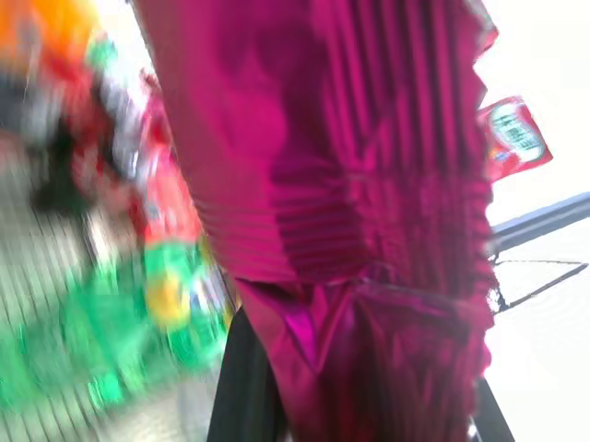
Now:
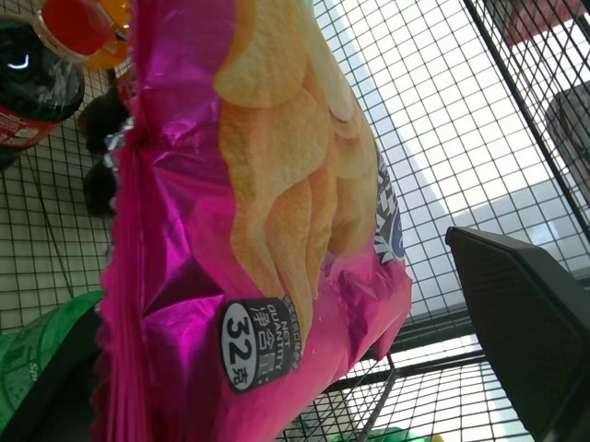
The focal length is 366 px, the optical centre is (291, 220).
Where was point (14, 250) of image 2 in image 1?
out of view
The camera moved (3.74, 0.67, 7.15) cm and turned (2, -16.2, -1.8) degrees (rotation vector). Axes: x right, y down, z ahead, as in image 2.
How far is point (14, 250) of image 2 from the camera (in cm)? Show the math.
Match in image 1: out of view, so can't triangulate
Depth by eye ≈ 26.5 cm
